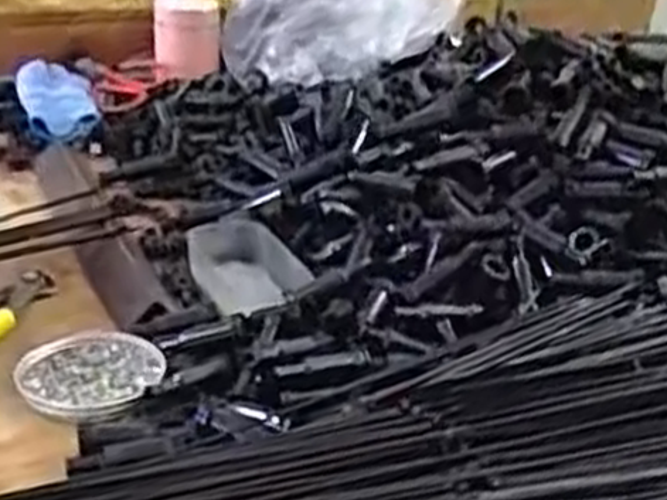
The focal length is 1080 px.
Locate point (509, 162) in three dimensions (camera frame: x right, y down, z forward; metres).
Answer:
(0.137, -0.069, 0.843)

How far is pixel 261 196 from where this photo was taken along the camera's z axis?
89.5 centimetres

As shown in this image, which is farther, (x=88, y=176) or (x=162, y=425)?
(x=88, y=176)

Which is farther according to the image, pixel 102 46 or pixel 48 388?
pixel 102 46

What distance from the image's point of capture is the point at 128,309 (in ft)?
2.533

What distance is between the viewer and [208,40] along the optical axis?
3.660 ft

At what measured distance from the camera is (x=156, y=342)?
2.462 ft

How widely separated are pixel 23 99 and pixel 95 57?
0.153 m

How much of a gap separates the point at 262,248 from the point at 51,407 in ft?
0.750

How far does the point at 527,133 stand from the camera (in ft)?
2.778

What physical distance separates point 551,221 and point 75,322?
1.156 feet

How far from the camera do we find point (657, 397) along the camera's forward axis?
57.9 cm

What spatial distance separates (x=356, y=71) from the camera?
1.116 m

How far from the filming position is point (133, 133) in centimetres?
104.3

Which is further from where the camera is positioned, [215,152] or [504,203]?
[215,152]

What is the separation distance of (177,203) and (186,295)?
0.520ft

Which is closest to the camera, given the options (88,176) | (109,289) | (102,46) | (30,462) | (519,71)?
(30,462)

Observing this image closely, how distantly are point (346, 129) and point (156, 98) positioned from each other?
0.775ft

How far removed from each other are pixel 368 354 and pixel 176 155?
1.206 ft

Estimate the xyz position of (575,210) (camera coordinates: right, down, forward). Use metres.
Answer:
(0.184, -0.031, 0.812)

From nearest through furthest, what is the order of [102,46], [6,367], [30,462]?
[30,462], [6,367], [102,46]

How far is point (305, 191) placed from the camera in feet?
2.845

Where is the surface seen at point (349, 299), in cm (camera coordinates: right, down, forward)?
(1.1, 3.4, 73.7)
